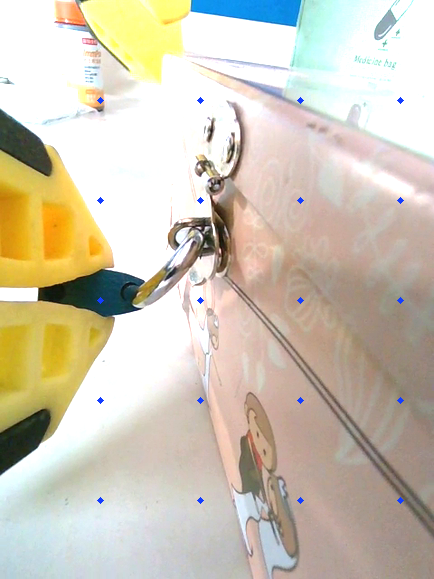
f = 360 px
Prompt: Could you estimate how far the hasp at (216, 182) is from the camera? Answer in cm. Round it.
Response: 8

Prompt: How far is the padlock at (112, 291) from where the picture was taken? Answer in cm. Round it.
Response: 9

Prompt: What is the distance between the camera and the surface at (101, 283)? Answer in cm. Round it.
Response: 9

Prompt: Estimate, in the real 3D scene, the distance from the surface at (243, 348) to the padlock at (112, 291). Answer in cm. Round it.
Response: 4

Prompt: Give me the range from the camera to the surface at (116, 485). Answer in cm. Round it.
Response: 9

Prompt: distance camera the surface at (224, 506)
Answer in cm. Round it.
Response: 9

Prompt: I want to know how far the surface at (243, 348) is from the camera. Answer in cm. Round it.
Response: 7

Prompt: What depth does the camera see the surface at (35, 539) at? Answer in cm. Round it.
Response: 8

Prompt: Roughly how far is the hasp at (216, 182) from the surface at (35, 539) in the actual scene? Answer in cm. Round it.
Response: 9

